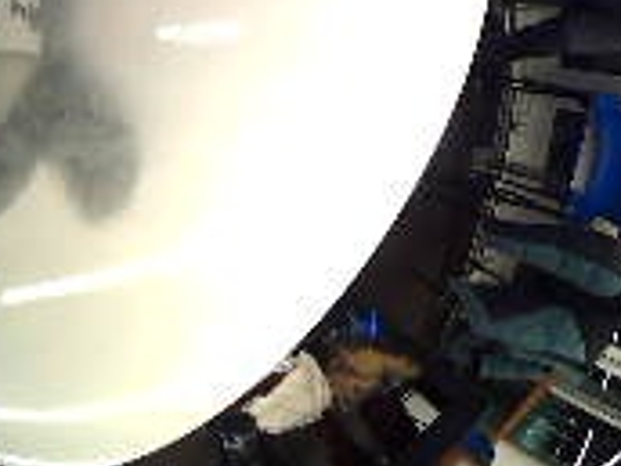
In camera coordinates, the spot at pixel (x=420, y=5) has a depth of 101 millimetres.
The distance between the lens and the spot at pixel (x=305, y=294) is 146 millimetres.
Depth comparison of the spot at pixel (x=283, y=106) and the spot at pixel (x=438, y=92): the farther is the spot at pixel (x=438, y=92).
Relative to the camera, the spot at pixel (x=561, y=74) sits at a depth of 1233 millimetres.
